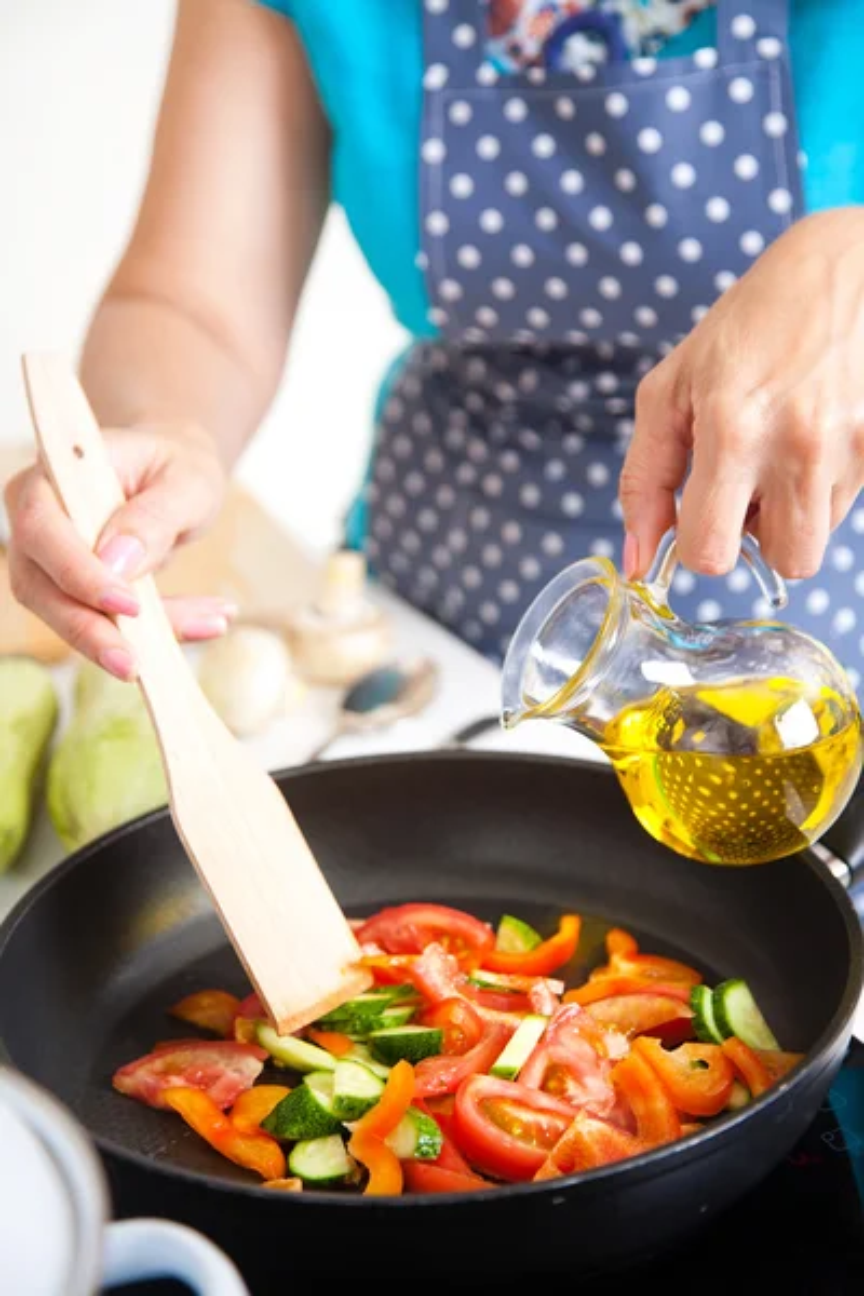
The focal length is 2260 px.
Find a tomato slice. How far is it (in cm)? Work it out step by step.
Position in the image: (193, 1070)
Edges: (113, 1081), (264, 1059)
Size in pixels = √((264 - 113)² + (1081 - 1059)²) = 153 px
True size ≈ 5.5 cm
Distance from the camera = focal length × true size / size in pixels = 2260 × 5.5 / 153 = 81.2 cm
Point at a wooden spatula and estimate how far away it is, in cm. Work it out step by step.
Position in the image: (206, 757)
Edges: (31, 355), (322, 1009)
Size in pixels = √((322 - 31)² + (1009 - 355)²) = 716 px
True size ≈ 26.9 cm
Distance from the camera = focal length × true size / size in pixels = 2260 × 26.9 / 716 = 84.9 cm
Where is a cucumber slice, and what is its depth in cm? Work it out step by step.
Position in the image: (305, 1111)
Edges: (273, 1135), (333, 1087)
Size in pixels = √((333 - 273)² + (1135 - 1087)²) = 77 px
True size ≈ 2.6 cm
Distance from the camera = focal length × true size / size in pixels = 2260 × 2.6 / 77 = 76.3 cm
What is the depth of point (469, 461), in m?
1.16
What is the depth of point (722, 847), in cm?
79.6
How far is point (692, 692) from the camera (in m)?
0.79
